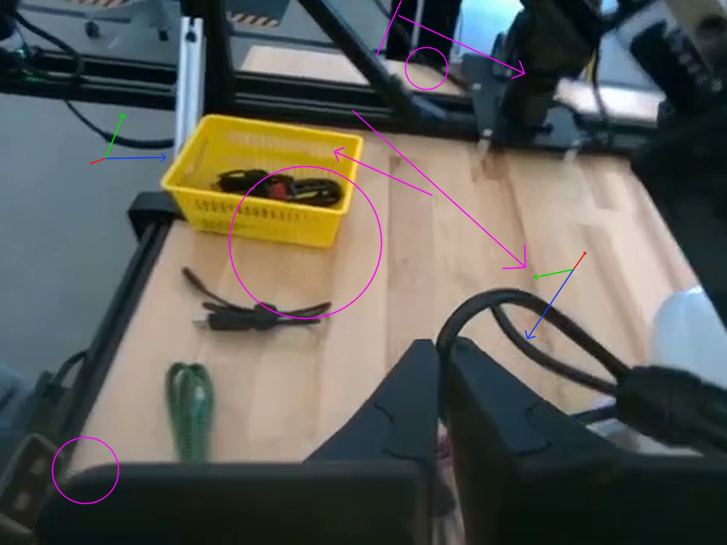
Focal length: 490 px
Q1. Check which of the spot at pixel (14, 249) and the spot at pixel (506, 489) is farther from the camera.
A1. spot at pixel (14, 249)

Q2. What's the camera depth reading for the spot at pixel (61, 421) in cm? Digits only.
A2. 32.1

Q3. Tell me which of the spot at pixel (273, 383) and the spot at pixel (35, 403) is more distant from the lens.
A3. spot at pixel (273, 383)

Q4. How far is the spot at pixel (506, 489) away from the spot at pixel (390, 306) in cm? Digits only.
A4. 34.9

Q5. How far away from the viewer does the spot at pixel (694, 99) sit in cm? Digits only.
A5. 12.5

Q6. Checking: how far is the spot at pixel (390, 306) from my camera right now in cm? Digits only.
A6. 41.4

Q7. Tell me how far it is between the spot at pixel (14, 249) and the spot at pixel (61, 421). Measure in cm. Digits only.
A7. 150.2

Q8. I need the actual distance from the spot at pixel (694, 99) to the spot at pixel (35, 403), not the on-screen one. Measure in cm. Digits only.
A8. 35.1

